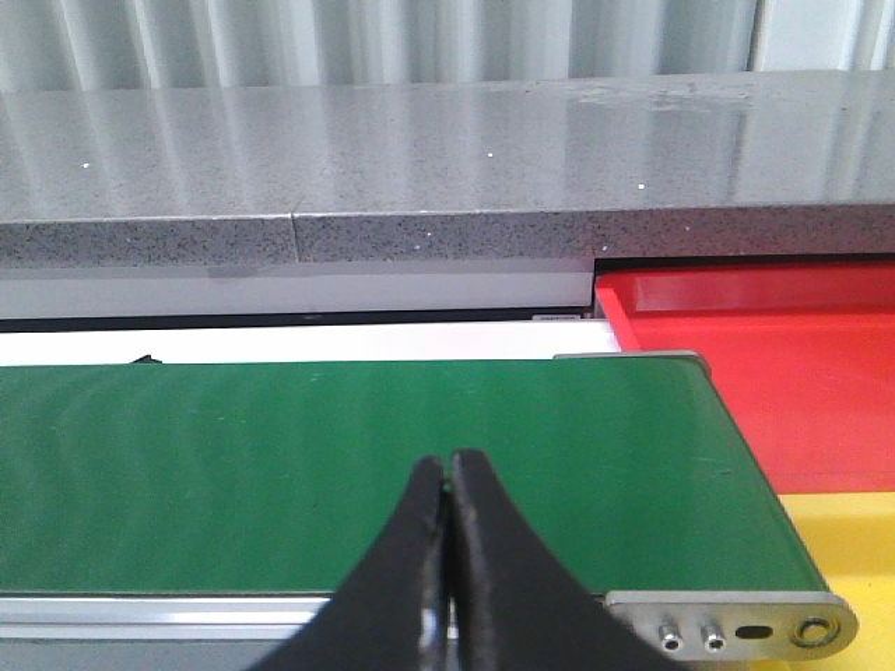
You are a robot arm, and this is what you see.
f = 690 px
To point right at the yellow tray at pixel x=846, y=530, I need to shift 176 mm right and 126 mm down.
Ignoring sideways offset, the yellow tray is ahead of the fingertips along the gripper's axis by 161 mm.
